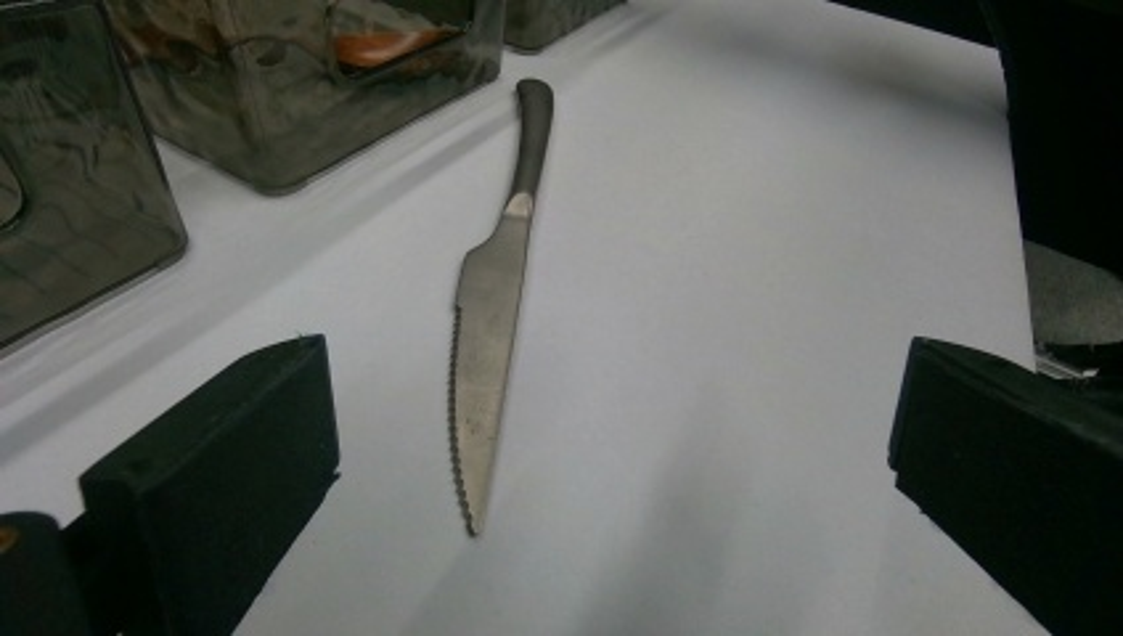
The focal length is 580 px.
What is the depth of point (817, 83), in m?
0.356
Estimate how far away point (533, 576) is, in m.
0.131
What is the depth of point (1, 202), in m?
0.134
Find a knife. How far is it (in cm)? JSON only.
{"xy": [488, 290], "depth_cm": 18.7}
